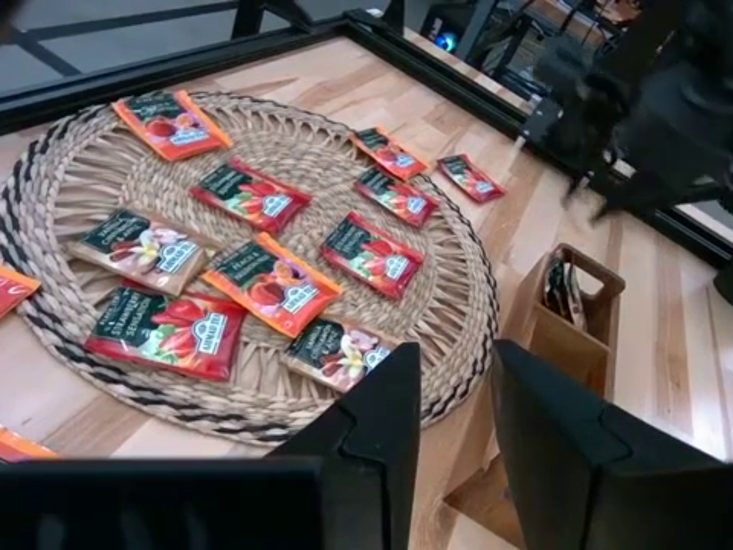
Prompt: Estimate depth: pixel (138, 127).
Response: Approx. 16.3 inches

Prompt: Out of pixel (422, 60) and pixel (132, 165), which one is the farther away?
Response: Pixel (422, 60)

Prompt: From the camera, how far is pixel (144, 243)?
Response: Approx. 13.1 inches

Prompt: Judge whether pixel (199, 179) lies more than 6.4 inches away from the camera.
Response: Yes

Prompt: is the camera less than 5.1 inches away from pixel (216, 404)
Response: No

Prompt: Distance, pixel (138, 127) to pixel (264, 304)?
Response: Approx. 7.7 inches

